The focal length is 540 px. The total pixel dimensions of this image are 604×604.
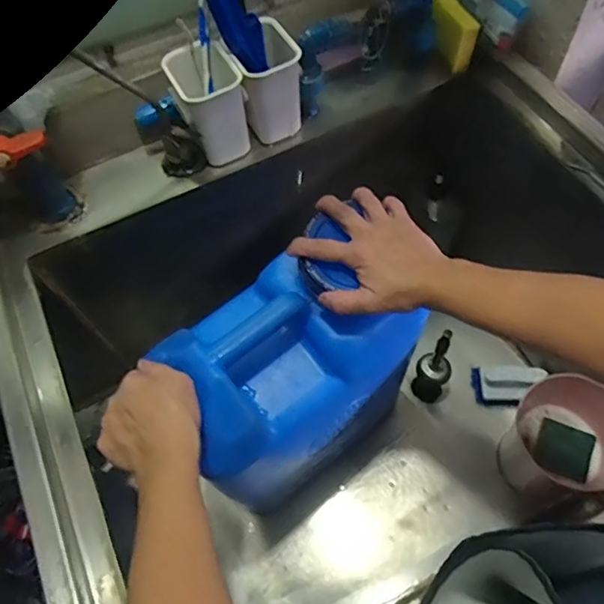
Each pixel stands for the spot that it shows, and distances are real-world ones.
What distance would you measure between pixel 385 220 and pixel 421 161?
317mm

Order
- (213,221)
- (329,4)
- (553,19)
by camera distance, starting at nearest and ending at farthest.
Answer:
1. (553,19)
2. (329,4)
3. (213,221)

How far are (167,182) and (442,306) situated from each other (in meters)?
0.37

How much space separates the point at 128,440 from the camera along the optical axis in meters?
0.45

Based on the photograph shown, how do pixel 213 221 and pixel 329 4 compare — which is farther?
pixel 213 221

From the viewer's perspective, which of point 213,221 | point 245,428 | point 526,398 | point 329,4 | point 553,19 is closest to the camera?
point 245,428

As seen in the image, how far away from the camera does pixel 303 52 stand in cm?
62.4

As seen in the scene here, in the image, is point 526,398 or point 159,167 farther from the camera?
point 526,398

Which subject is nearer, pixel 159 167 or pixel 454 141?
pixel 159 167

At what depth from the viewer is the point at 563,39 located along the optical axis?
65.0 centimetres

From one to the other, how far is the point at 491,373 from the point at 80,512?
635 millimetres

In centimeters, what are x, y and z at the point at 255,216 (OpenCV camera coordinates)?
(-7.8, -14.3, 90.6)

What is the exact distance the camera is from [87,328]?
0.75 meters

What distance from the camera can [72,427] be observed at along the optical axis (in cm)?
53.3

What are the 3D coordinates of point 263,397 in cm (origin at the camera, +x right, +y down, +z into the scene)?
(-4.0, 9.8, 55.8)

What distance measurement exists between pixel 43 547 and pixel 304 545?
0.46 meters

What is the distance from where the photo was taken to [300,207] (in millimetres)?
908

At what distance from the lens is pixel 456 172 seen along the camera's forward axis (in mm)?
780

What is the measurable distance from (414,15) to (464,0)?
9.3 centimetres

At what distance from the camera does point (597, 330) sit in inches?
15.45

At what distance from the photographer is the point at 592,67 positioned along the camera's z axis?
2.314ft

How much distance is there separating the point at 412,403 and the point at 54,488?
0.59m

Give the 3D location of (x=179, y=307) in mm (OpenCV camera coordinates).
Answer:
(-210, 10, 930)
